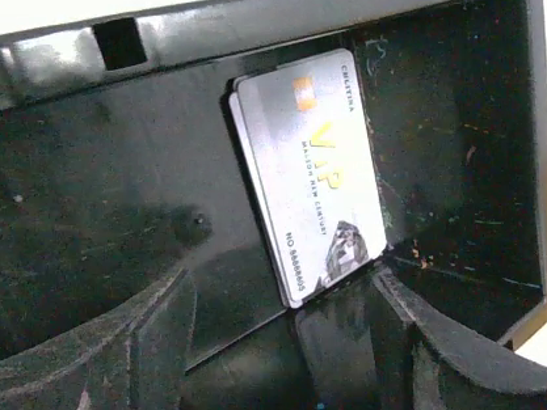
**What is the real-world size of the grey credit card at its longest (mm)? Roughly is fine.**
86 mm

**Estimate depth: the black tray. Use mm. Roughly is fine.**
179 mm

